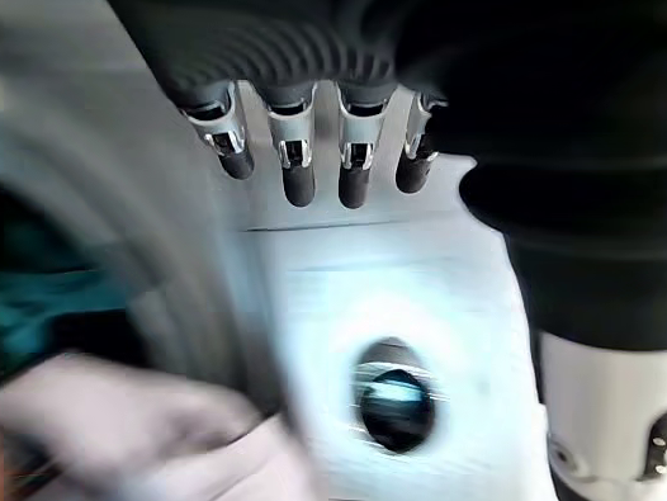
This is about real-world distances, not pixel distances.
The vector from the point at (138,160) to the point at (604,350) has a length of 21.8 cm.
The distance from the camera to the point at (567,270) is 6.6 cm.
Between the point at (260,86) and the point at (604,293), the nearer to the camera turns out to be the point at (604,293).
Straight-line distance, the point at (260,86) to the point at (604,293): 8.2 cm.
